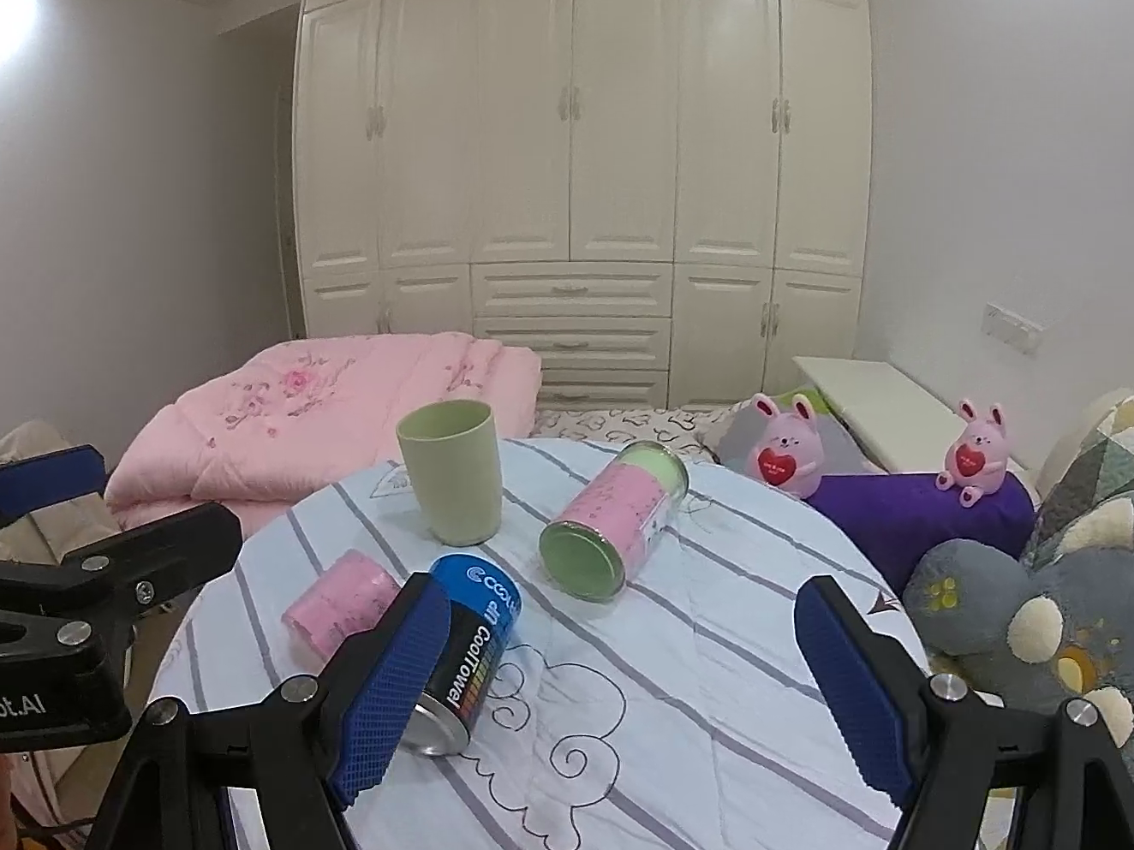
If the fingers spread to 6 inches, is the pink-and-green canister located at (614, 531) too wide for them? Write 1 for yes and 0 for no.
0
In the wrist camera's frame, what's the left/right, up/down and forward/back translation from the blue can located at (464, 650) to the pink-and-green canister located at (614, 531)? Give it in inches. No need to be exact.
3 inches to the right, 2 inches up, 4 inches forward
